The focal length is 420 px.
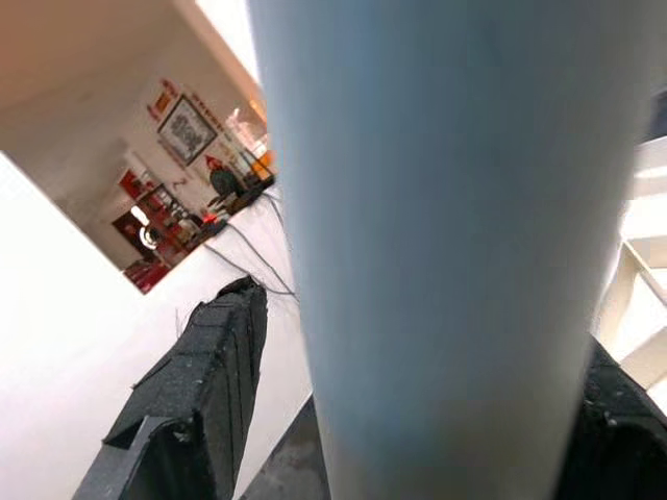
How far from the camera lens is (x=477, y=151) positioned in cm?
3.9

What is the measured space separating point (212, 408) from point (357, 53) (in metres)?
0.055

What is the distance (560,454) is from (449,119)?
5.6 centimetres

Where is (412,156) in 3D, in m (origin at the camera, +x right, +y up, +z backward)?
(0.007, 0.009, -0.040)

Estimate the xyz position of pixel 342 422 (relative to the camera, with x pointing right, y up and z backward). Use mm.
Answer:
(1, -26, -63)

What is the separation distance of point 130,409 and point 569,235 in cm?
6.5

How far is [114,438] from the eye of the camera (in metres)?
0.061

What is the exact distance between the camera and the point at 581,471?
2.61 inches

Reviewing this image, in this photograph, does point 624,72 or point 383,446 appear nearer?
point 624,72

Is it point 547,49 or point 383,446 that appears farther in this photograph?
point 383,446

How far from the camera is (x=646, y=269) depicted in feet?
1.118

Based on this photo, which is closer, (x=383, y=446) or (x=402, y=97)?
(x=402, y=97)

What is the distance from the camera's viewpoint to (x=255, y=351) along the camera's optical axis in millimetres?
101

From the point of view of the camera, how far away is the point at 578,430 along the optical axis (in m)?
0.065

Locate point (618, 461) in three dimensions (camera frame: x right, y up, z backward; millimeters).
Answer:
(41, -31, -62)

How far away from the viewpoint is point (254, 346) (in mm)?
100

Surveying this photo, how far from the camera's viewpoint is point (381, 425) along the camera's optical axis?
6.0 cm

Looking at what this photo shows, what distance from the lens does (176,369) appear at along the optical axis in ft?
0.229

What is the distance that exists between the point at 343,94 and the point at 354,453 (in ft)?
0.167
